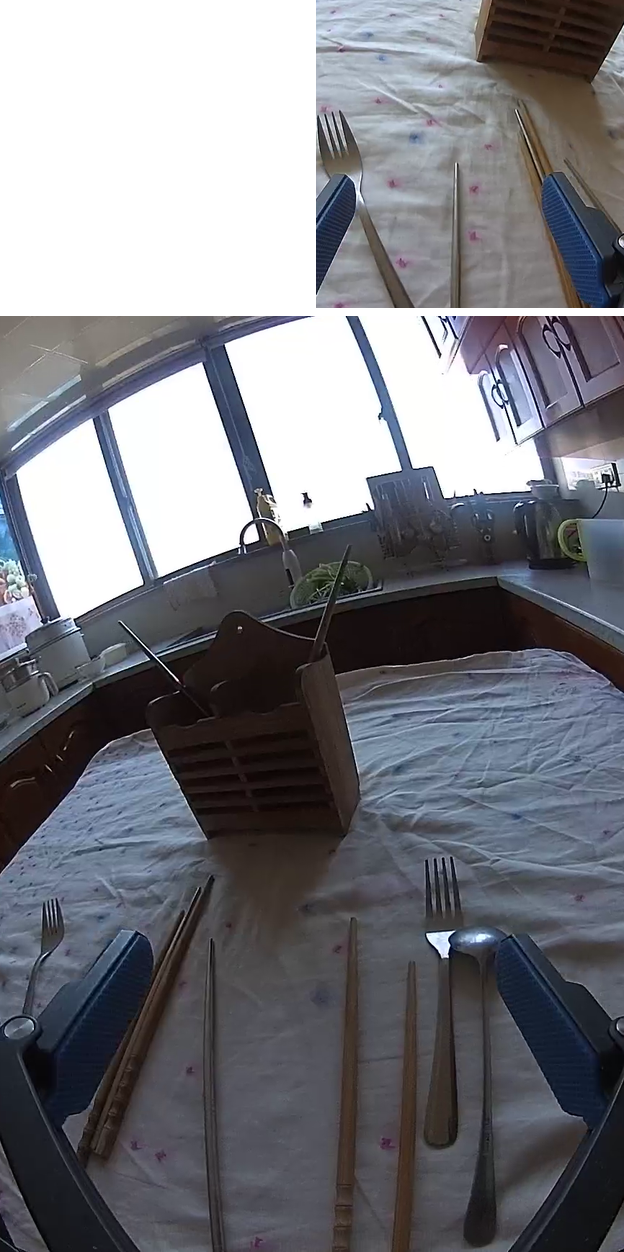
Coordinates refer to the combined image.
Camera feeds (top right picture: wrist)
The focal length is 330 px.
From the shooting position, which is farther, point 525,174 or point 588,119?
point 588,119

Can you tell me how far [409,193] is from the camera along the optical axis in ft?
0.723

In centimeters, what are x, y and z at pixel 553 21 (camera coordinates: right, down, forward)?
(8.4, -12.6, 29.3)

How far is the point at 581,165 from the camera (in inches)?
10.73

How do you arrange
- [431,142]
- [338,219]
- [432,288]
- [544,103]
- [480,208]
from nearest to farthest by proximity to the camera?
[338,219] → [432,288] → [480,208] → [431,142] → [544,103]

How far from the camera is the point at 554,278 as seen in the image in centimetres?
20.7

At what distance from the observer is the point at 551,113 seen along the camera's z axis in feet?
1.000

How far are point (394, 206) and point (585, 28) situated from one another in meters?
0.249

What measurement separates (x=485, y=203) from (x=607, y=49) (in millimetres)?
219

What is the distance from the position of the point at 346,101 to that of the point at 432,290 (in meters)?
0.164

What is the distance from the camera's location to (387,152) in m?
0.235

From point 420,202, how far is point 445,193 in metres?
0.019

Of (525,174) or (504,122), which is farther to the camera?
(504,122)

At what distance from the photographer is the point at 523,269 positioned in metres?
0.206

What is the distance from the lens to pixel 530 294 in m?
0.196

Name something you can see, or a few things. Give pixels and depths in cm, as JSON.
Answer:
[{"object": "fork", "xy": [336, 140], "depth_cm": 22.4}, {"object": "metal chopstick", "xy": [455, 275], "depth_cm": 19.4}, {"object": "slatted wooden utensil holder", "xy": [551, 21], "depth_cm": 29.3}]

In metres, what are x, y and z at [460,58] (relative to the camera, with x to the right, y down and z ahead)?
(-0.010, -0.098, 0.325)

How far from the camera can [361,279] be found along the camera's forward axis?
0.177 meters
